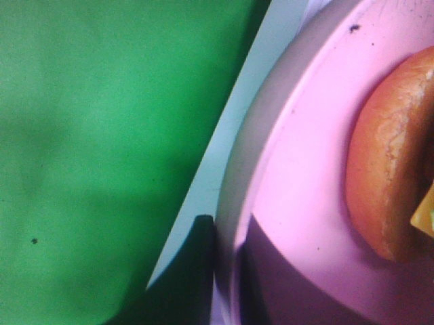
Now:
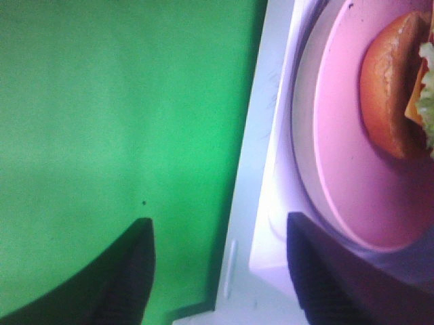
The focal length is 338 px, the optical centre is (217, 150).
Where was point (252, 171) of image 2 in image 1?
hidden
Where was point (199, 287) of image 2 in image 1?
out of view
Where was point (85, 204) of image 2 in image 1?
out of view
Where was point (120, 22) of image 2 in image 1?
out of view
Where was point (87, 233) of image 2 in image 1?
out of view
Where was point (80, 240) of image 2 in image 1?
out of view
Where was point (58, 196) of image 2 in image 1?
out of view
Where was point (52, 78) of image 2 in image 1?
out of view
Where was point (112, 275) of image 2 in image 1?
on the gripper
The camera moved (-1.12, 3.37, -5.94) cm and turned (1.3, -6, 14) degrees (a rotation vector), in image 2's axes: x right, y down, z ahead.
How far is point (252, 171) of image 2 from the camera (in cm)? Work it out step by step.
In image 1: hidden, so can't triangulate
Depth ≈ 22.6 cm
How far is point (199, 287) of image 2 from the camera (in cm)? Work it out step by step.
In image 1: out of view, so can't triangulate
Depth ≈ 25.2 cm
